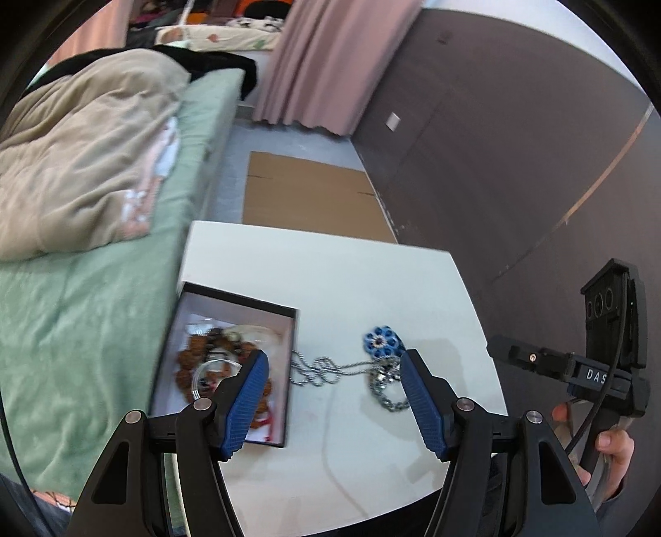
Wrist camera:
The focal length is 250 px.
[INFO] dark wall pixel: [496, 164]
[INFO] real distance the spot at [490, 134] to the spot at [476, 377]: 81cm
[INFO] the spot at [463, 191]/the spot at [259, 449] closer to camera: the spot at [259, 449]
[INFO] white table position in the image: [331, 264]
[INFO] the can at [198, 264] observed depth: not in the image
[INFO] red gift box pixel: red gift box not found
[INFO] can see the black jewelry box: Y
